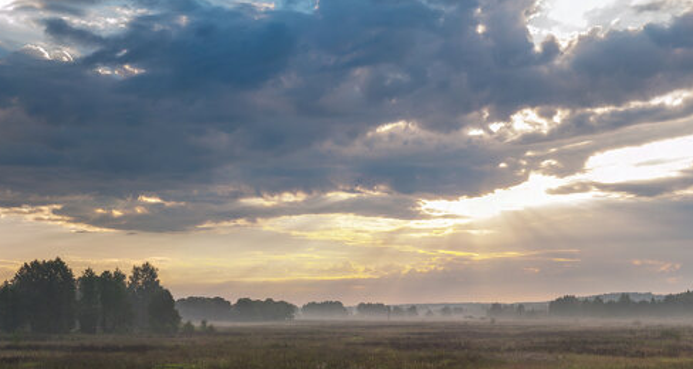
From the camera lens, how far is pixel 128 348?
209ft

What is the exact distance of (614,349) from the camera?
57858mm

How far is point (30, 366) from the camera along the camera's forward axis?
135ft

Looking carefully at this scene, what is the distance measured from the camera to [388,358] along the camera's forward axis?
47.5 meters

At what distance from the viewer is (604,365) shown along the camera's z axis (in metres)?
41.9

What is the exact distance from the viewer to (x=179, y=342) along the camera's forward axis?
77.3m

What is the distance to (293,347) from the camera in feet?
205

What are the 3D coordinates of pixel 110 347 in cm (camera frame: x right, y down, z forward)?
(-2327, 1570, 6605)

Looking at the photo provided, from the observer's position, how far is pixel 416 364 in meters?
42.5

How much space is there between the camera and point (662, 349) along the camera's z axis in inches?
2232
